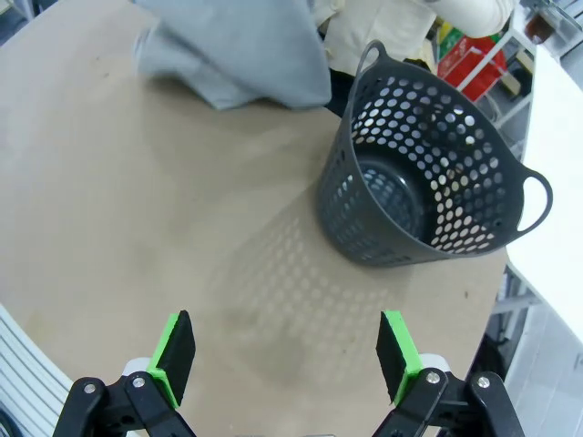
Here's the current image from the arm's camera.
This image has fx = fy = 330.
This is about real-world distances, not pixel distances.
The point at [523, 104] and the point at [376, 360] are 202.7 cm apart.
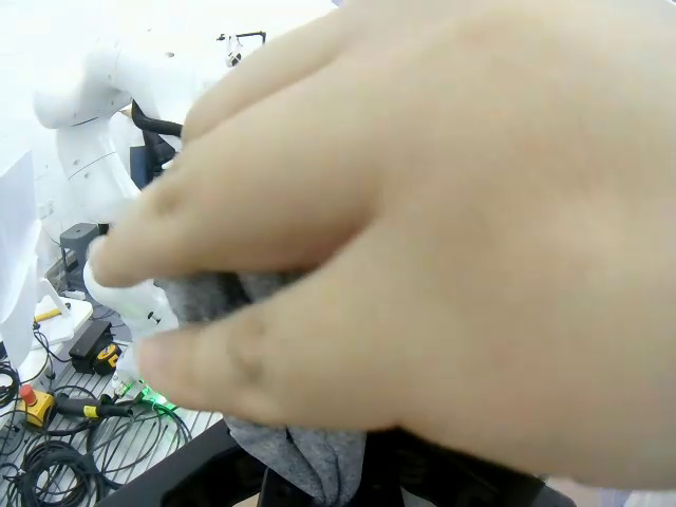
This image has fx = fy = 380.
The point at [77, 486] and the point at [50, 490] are 7.7 cm apart.
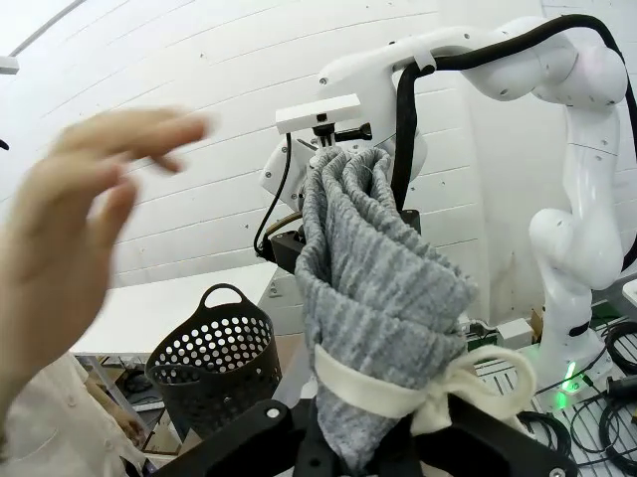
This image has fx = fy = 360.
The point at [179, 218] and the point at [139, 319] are 74.9 cm apart.
